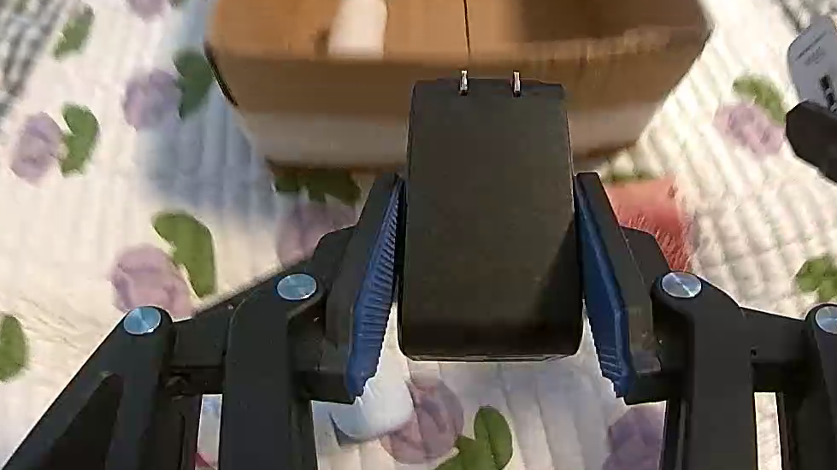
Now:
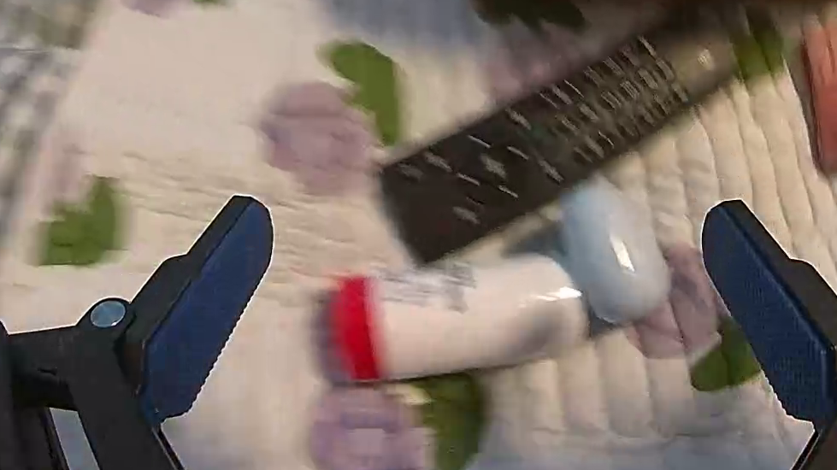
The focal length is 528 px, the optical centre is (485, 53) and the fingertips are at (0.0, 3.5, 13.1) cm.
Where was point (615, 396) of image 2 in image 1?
out of view
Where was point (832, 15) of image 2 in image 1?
[605, 172]
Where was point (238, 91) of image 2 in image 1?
[92, 249]
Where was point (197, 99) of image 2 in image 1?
[65, 255]
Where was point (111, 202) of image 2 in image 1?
[16, 333]
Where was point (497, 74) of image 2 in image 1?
[284, 240]
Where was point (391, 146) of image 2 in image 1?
[204, 295]
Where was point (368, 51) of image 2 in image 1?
[187, 219]
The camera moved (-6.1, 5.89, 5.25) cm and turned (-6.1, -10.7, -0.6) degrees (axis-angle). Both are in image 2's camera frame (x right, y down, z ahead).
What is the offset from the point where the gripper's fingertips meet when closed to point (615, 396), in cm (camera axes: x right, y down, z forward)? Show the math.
In image 1: out of view, so can't triangulate
Depth: about 14.6 cm
Right of the camera: about 4.3 cm
Down from the camera: about 11.5 cm
From the fingertips = (right, down, depth) - fingertips = (4.3, 11.5, 14.6) - (0.0, 3.5, 13.1) = (4.3, 8.0, 1.5) cm
Between the fingers? no
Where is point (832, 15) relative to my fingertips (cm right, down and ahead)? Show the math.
In image 1: (605, 172)
Lens distortion: too large to triangulate
Depth: about 22.6 cm
Right of the camera: about 17.7 cm
Down from the camera: about -1.9 cm
From the fingertips = (right, down, depth) - fingertips = (17.7, -1.9, 22.6) - (0.0, 3.5, 13.1) = (17.7, -5.4, 9.5) cm
Between the fingers? no
